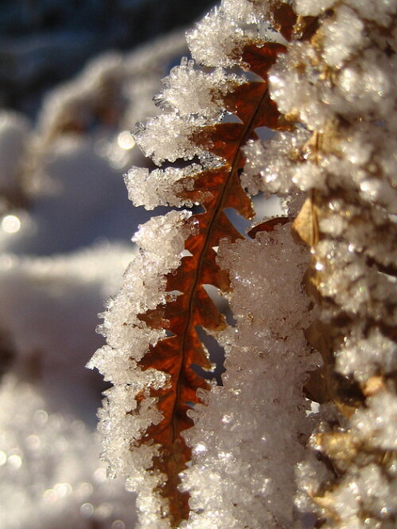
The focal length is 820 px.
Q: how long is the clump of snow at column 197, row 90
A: 0.013m
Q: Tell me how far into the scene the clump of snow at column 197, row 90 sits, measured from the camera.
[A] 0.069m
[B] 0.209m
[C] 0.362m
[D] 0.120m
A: [D]
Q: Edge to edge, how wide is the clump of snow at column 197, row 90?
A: 0.008m
